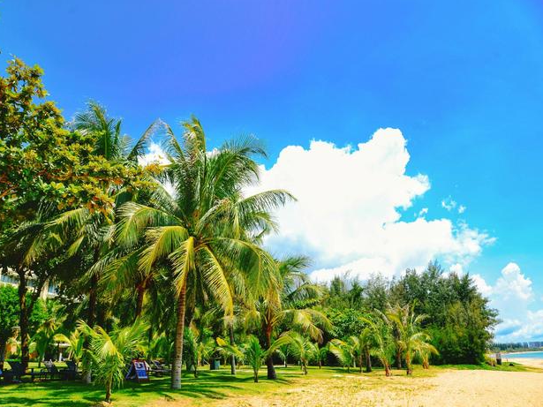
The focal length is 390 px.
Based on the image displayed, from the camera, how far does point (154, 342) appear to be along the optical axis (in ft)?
74.3

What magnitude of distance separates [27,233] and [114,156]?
3956 millimetres

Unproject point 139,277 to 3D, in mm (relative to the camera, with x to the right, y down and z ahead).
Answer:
(-4941, 2783, 14344)

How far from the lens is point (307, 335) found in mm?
23349

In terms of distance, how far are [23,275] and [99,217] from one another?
21.9 ft

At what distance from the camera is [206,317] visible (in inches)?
768

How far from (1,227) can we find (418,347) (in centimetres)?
2223

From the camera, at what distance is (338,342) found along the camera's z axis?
25.2 meters

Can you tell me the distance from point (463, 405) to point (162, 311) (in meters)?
13.7

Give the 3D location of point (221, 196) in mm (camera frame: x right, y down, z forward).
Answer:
(-1783, -247, 13590)

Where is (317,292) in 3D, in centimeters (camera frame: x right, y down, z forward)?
(221, 433, 1888)

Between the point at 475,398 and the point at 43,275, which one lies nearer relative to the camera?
the point at 475,398

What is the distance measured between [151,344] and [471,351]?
1002 inches

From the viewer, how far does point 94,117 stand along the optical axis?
46.1 feet

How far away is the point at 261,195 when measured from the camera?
13.3 m

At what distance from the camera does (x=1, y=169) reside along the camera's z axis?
729 cm

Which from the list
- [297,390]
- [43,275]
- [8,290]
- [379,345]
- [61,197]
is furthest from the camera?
[8,290]

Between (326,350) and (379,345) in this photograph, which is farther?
(326,350)

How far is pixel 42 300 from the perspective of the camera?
134 ft

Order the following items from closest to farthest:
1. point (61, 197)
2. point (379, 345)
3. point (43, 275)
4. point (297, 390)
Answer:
point (61, 197)
point (297, 390)
point (43, 275)
point (379, 345)

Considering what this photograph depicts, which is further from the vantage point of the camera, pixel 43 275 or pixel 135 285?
pixel 43 275

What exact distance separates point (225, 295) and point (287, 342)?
18.8 ft

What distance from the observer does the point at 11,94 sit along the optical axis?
7983 mm
